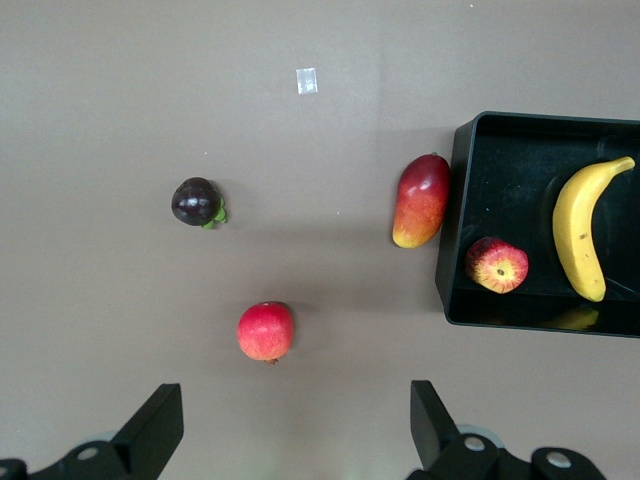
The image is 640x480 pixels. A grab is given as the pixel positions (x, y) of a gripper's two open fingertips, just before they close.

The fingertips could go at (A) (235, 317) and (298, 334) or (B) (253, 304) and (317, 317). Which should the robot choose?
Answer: A

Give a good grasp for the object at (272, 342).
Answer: [[235, 317], [296, 342]]

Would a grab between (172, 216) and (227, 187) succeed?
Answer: Yes

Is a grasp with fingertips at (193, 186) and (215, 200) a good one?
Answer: No

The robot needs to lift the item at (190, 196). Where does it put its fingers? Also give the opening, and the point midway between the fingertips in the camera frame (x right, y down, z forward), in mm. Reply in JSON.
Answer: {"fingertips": [[187, 170], [215, 230]], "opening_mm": 84, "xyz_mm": [-158, -57, 506]}

